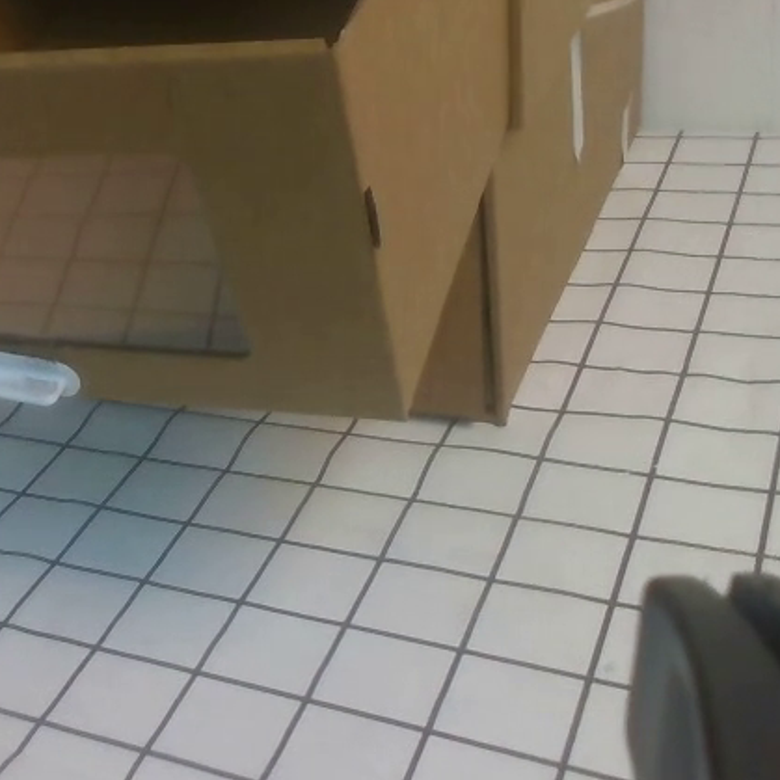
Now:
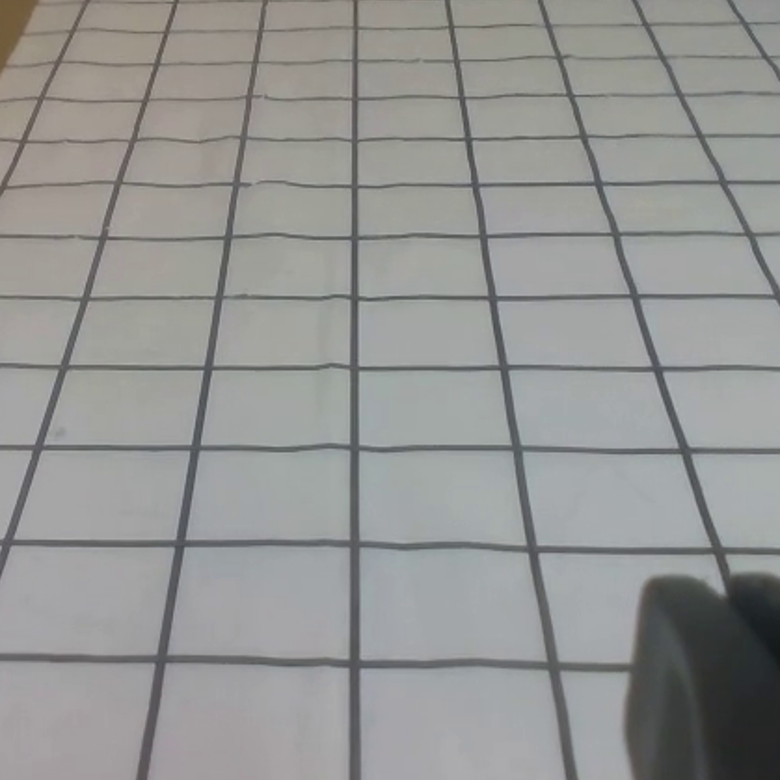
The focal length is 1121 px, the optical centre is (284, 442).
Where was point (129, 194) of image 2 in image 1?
[677, 433]
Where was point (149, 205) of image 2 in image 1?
[696, 447]
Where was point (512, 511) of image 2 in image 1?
out of view
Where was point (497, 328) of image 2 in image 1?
out of view
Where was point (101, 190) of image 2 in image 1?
[651, 426]
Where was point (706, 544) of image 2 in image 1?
out of view
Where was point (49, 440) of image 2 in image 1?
[598, 674]
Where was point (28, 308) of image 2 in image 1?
[582, 538]
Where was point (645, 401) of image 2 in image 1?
out of view
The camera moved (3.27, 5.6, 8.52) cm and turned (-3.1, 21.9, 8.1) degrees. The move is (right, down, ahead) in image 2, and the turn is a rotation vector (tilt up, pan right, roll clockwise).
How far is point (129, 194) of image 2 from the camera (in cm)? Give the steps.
Match in image 1: (677, 433)
Lens distortion: small
With the camera's turn undone = (677, 433) rotated by (3.1, -21.9, -8.1) degrees = (226, 351)
Parallax in y = 351 - 194 = 157 px
Pixels from centre = 351 - 442 = -91 px
Depth = (focal length × move down - pixels from centre × move ahead) / parallax = (1121 × 5.6 - (-91) × 8.52) / 157 = (6277.6 - (-775.32)) / 157 = 7052.92 / 157 = 44.9 cm
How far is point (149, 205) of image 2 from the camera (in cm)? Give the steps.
Match in image 1: (696, 447)
Lens distortion: small
With the camera's turn undone = (696, 447) rotated by (3.1, -21.9, -8.1) degrees = (245, 362)
Parallax in y = 362 - 205 = 157 px
Pixels from centre = 362 - 442 = -80 px
Depth = (focal length × move down - pixels from centre × move ahead) / parallax = (1121 × 5.6 - (-80) × 8.52) / 157 = (6277.6 - (-681.6)) / 157 = 6959.2 / 157 = 44.3 cm
